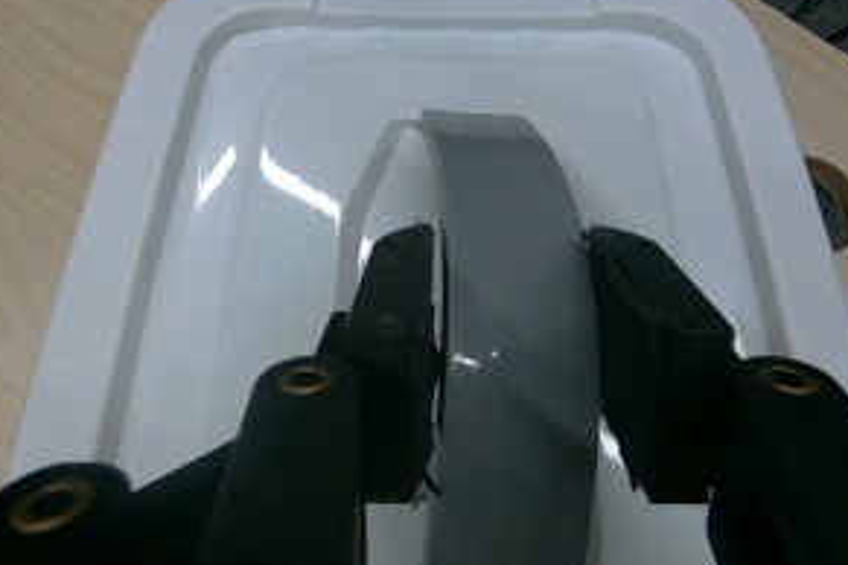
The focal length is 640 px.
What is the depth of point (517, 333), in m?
0.092
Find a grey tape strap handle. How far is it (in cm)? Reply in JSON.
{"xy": [514, 324], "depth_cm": 9.2}
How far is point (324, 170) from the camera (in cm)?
17.3
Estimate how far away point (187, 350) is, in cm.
15.0
